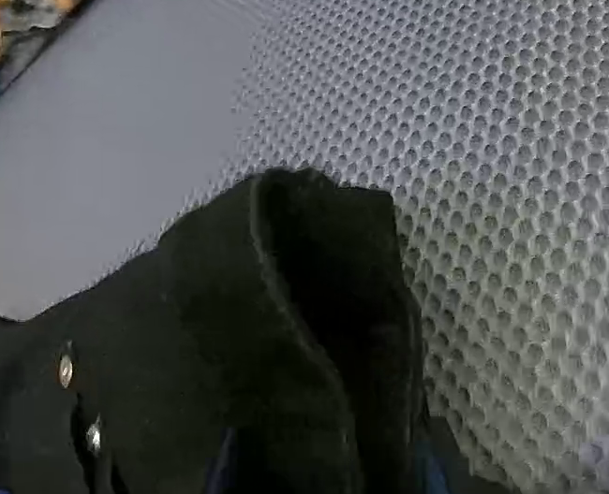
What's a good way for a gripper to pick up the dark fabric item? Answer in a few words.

Pinch a raised fold, lift gently.

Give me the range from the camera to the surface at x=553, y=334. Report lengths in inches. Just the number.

5.0

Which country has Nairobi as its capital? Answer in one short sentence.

Nairobi is the capital of Kenya.

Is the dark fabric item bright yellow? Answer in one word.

No

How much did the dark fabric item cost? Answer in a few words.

Can't tell from the photo.

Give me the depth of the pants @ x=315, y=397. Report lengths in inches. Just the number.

4.4

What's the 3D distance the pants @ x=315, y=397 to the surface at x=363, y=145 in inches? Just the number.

4.0

